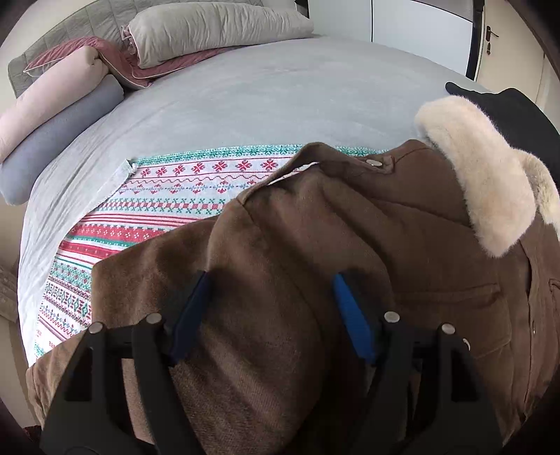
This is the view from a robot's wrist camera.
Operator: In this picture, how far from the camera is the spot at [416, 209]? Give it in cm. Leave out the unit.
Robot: 13.1
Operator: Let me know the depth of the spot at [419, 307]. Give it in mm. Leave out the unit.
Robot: 99
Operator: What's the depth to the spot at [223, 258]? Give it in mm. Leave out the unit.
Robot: 109
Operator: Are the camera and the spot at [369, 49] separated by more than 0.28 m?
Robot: yep
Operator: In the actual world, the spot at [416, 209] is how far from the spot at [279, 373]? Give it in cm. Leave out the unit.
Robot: 13.7
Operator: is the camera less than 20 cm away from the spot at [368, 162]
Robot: yep
